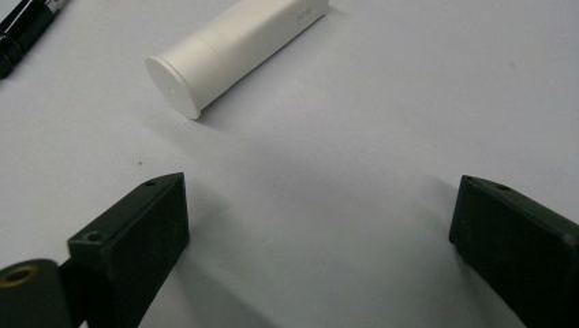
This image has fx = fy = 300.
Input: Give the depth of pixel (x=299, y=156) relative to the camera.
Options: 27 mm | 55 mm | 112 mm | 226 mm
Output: 112 mm
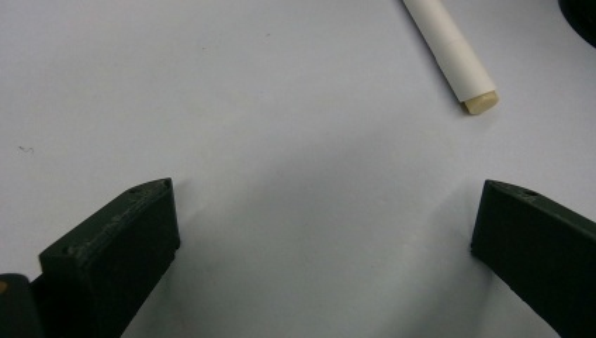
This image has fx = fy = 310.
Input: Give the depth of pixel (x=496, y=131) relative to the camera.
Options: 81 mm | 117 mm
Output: 117 mm
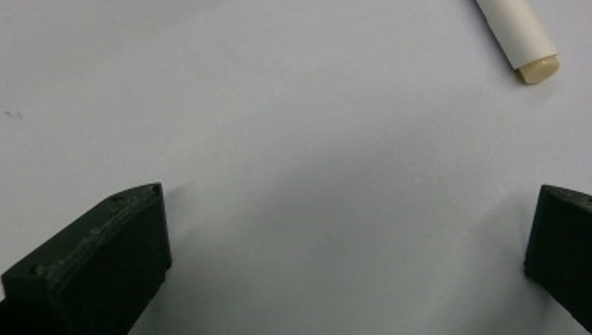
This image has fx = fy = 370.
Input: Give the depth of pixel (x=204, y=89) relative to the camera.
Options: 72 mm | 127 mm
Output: 127 mm
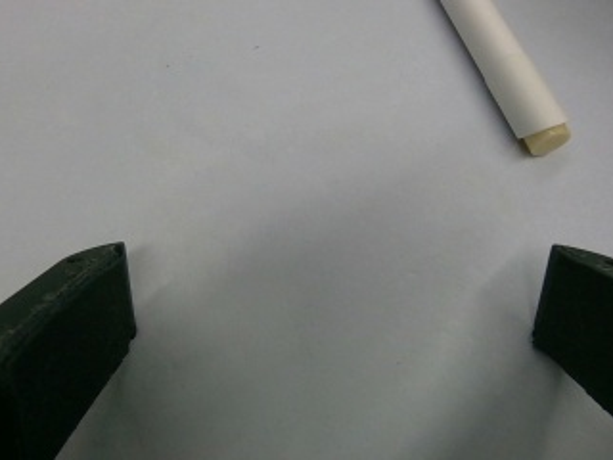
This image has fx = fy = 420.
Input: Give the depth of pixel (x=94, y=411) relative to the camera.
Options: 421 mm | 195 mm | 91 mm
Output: 91 mm
